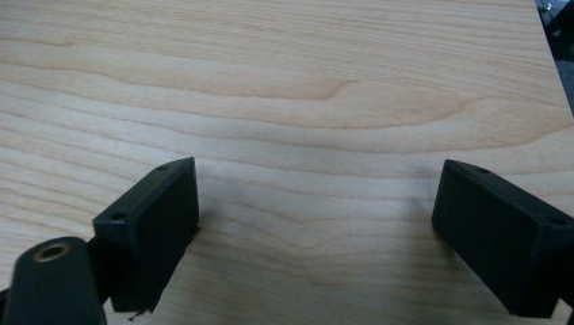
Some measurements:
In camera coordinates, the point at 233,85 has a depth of 13 centimeters.
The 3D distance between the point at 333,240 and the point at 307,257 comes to 1 centimeter.
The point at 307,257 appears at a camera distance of 10 centimeters.
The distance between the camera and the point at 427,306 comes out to 9 centimeters.
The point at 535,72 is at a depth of 13 centimeters.
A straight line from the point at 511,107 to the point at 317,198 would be 9 centimeters long.
